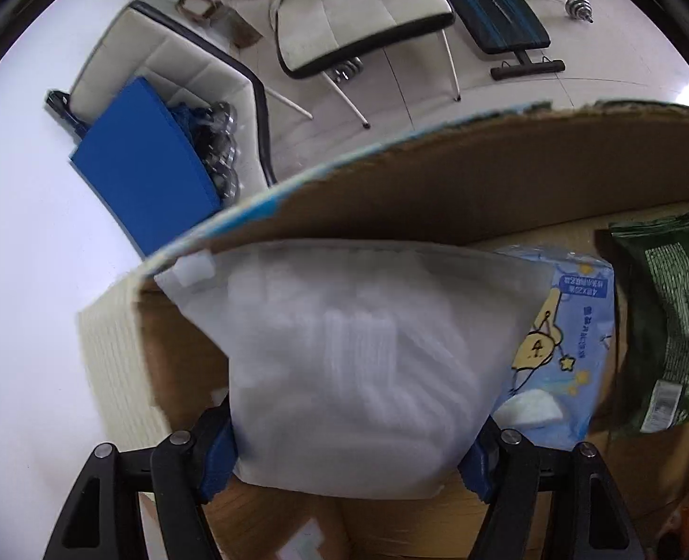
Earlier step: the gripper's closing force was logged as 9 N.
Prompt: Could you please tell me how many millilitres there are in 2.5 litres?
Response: 2500 millilitres

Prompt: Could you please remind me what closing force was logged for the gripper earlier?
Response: 9 N

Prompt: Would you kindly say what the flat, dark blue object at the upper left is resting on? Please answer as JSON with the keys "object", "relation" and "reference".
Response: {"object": "flat blue object", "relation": "on", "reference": "chair"}

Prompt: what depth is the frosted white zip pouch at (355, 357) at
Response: 0.078 m

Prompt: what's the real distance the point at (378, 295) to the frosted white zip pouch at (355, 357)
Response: 0.018 m

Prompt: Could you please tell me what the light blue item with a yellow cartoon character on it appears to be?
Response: It appears to be a light blue plastic packet with a cartoon printed on it.

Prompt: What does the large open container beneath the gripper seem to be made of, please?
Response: Brown cardboard

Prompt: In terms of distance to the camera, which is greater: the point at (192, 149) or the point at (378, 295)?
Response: the point at (192, 149)

